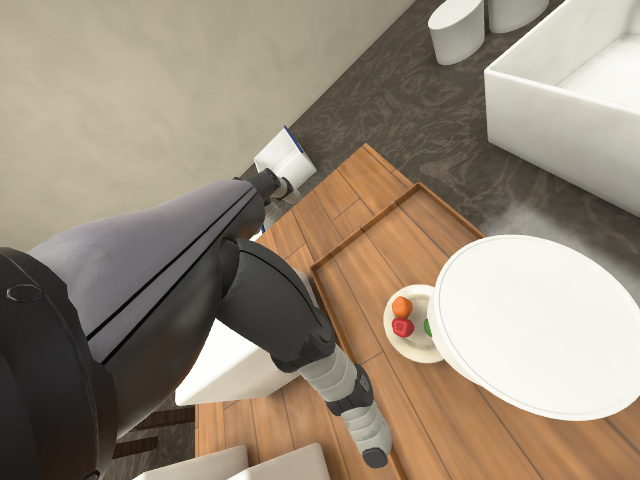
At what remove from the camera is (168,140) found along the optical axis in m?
2.758

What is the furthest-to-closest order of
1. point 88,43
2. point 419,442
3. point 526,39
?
point 88,43, point 526,39, point 419,442

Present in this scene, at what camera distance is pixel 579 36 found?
118.6 cm

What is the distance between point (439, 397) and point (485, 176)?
1.414m

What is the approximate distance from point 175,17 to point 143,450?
3802 millimetres

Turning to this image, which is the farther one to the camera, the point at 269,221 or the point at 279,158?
the point at 279,158

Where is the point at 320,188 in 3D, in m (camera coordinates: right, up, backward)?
(0.002, 0.198, -0.900)

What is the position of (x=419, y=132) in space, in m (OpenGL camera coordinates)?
(0.780, 0.843, -1.838)

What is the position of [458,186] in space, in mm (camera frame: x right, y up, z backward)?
(875, 338, -1480)

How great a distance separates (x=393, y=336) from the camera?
19.06 inches

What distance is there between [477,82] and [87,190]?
414.8 cm

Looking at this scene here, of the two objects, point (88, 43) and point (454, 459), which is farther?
point (88, 43)

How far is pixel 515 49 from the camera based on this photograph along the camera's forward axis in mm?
1114

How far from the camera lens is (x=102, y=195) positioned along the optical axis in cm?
291.7

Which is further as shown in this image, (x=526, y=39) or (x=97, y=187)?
(x=97, y=187)

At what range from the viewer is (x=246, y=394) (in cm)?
57.0

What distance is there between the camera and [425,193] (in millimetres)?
627

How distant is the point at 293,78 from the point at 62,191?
118.66 inches

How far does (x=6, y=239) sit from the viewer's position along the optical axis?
2.884 meters

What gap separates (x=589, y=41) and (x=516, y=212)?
0.968m

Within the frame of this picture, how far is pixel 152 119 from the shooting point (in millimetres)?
2571

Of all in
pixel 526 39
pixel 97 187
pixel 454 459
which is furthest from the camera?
pixel 97 187

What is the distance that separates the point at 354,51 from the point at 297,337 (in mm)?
3563
